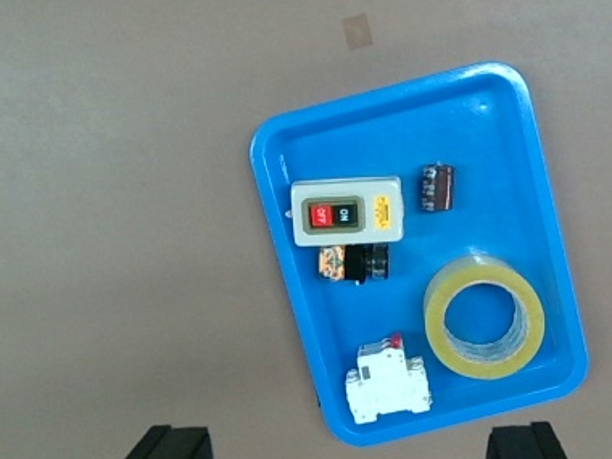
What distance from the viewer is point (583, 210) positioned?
58.1 centimetres

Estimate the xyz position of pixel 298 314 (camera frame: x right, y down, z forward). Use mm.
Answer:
(-5, 81, 599)

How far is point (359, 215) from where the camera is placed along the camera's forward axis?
1.820 feet

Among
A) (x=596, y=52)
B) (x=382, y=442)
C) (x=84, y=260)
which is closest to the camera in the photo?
(x=596, y=52)

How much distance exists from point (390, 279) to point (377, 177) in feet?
0.360

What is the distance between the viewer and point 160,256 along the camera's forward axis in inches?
25.20

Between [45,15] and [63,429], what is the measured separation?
0.412 m

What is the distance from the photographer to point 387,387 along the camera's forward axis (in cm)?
59.3

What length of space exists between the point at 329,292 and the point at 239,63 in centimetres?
23.6

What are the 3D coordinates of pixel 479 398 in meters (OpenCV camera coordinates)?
(0.171, 0.167, 0.601)

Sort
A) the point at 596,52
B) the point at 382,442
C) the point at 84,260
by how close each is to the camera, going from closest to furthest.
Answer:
1. the point at 596,52
2. the point at 382,442
3. the point at 84,260

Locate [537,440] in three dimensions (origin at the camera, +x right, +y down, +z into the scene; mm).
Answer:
(71, 65, 184)

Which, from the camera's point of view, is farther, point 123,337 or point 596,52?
point 123,337

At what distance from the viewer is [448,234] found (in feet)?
1.973

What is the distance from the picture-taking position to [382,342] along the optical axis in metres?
0.619

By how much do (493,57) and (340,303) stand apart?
0.281 meters

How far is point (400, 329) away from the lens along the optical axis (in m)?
0.622

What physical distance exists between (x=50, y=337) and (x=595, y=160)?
570mm

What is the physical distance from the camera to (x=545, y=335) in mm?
603

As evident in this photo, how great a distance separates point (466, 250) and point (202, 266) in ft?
0.857

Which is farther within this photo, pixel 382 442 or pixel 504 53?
pixel 382 442

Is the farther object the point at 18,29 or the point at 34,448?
the point at 34,448

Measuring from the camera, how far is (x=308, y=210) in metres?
0.558
